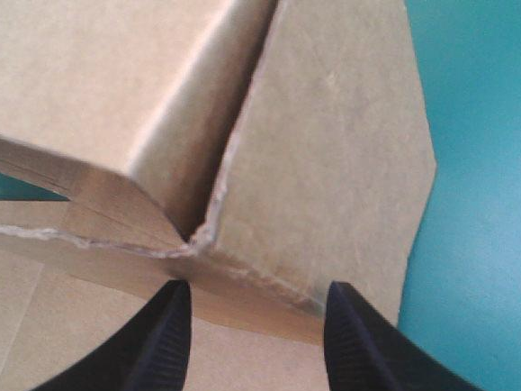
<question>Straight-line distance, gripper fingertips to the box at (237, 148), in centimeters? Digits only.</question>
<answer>5.7</answer>
